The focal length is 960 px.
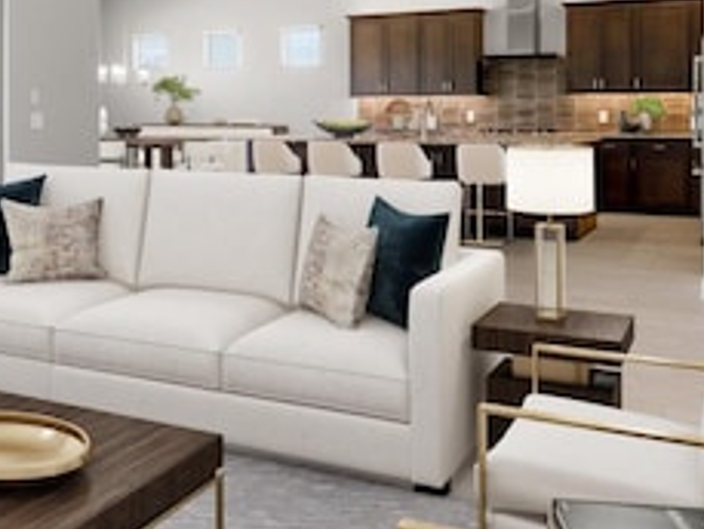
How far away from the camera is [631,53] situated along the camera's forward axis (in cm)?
1154

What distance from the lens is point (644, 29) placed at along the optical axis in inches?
451

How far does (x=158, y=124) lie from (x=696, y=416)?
11.7 metres

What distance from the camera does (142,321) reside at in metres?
3.44

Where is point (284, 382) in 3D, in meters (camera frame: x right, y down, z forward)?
(-0.23, 0.37, 3.22)

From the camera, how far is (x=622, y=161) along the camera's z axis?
11.5 m

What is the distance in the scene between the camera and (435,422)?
306 cm

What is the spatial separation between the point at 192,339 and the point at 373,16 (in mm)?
10171

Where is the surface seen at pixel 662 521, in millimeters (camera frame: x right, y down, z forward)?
(627, 511, 2168)

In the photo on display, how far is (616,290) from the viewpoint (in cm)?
658

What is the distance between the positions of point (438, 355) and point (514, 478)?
0.64 m

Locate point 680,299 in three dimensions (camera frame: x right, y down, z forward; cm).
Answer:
(199, 17, 625)

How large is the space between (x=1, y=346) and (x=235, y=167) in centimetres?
521

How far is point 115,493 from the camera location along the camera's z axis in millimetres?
2156

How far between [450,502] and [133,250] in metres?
1.70

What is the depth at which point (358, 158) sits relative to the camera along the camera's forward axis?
29.1 ft

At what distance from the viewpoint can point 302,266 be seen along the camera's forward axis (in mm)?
3685

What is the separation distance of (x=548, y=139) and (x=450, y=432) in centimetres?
730
